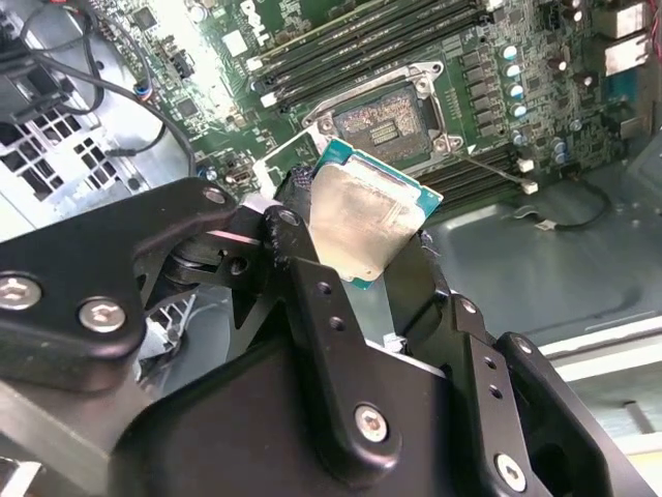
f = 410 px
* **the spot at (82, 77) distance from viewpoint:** 10.2 inches
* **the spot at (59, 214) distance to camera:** 10.3 inches
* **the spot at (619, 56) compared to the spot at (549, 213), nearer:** the spot at (619, 56)
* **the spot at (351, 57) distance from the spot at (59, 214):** 8.4 inches
